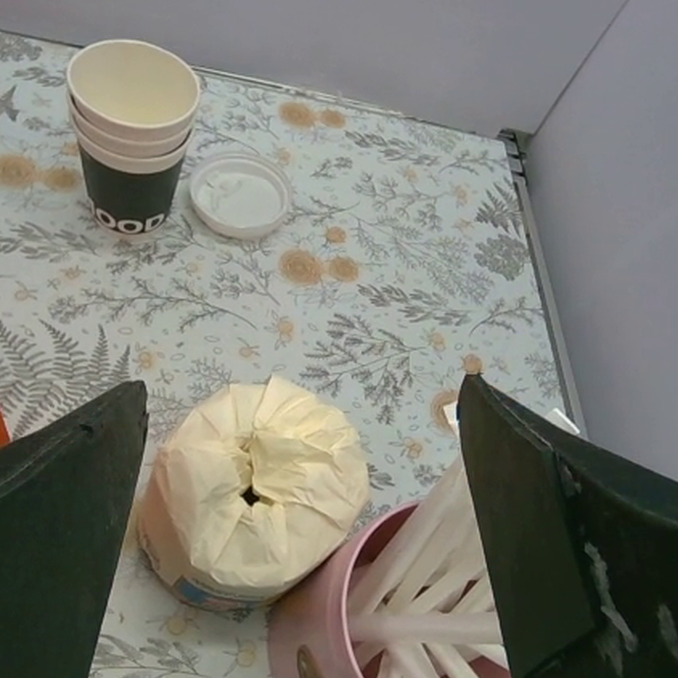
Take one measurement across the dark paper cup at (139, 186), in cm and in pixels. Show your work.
Real size ~ 6.6 cm
Endpoints: (86, 182), (174, 190)
Size in pixels = sqrt((174 - 86)**2 + (190 - 182)**2) = 88 px
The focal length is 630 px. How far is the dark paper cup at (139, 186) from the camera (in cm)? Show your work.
Distance = focal length * real size / size in pixels = 630 * 6.6 / 88 = 47.2 cm
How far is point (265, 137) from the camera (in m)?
0.643
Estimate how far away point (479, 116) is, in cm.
75.0
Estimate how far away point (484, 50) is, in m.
0.678
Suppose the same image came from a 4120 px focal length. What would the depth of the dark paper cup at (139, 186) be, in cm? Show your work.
Distance = focal length * real size / size in pixels = 4120 * 6.6 / 88 = 309.0 cm
